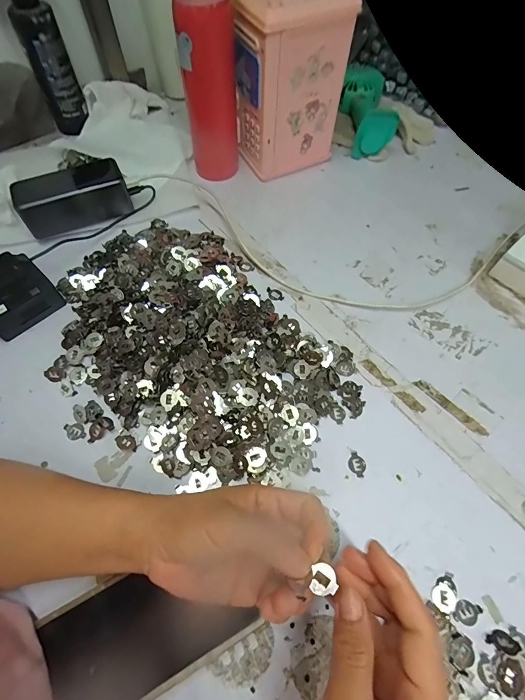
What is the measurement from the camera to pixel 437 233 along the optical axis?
1.577 feet

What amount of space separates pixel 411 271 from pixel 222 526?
1.249 feet

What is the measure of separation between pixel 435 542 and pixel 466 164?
1.774 ft

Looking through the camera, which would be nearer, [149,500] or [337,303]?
[149,500]

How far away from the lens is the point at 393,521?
11.79 inches

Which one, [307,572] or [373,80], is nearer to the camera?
[307,572]

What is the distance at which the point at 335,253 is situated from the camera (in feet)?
1.483

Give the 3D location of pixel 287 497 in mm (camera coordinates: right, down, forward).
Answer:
(17, 106, 240)

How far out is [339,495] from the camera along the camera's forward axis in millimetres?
306

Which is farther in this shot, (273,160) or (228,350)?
(273,160)

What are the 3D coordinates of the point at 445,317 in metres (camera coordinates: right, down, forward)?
(0.212, -0.037, 0.410)

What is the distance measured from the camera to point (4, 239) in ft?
1.416

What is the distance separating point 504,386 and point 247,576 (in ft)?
1.047

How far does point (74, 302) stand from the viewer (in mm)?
395

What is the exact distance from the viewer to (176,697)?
22.8cm

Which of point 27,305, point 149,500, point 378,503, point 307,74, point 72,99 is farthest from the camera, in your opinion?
point 72,99

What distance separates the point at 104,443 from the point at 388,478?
269 millimetres

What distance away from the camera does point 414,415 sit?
1.143 ft

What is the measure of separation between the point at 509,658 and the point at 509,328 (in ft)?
1.020

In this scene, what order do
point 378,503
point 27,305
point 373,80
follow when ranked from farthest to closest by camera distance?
point 373,80 > point 27,305 > point 378,503

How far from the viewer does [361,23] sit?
63.4 centimetres

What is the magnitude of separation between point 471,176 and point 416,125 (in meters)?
0.142

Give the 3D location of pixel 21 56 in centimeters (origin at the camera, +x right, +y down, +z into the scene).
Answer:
(-37.0, -44.6, 52.0)
